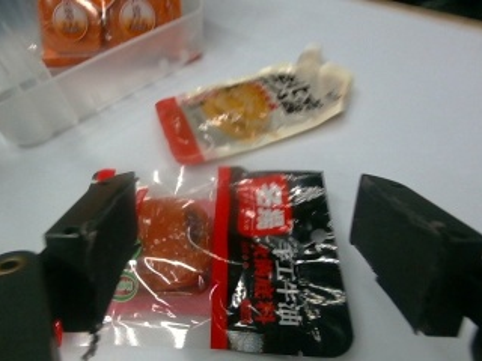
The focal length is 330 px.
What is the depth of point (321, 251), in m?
0.17
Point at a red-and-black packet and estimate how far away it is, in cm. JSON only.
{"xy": [279, 300], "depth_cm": 16.2}
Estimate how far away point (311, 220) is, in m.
0.19
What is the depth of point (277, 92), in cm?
27.0
